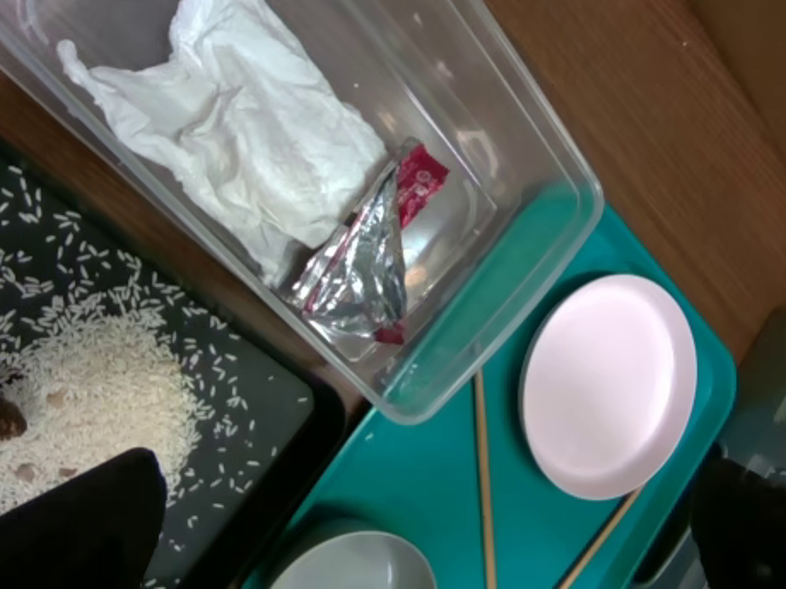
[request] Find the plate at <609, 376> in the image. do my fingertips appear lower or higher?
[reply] In the image, the fingertips appear lower than the plate at <609, 376>.
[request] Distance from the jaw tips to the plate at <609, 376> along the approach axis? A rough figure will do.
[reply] Around 32 centimetres to go.
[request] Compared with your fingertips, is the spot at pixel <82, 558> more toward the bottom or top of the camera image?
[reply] The spot at pixel <82, 558> is nearer the bottom of the camera image than the fingertips.
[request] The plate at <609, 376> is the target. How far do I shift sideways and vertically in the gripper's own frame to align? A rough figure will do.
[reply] The gripper should go 15 centimetres right and 21 centimetres down.
